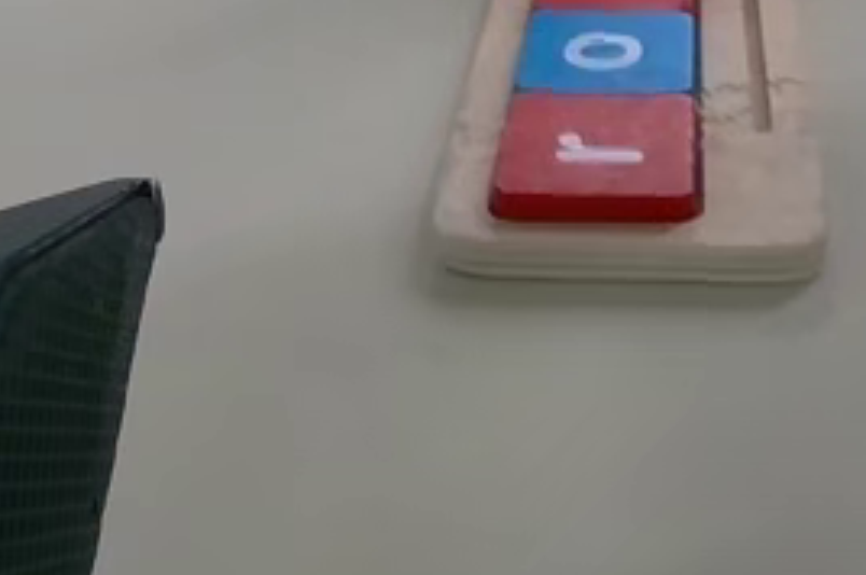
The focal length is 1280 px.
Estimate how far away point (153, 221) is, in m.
0.102
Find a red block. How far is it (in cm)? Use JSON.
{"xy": [583, 159], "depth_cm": 20.0}
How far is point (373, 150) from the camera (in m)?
0.229
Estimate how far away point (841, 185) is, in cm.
20.8
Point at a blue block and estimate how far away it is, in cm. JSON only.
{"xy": [576, 50], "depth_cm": 23.1}
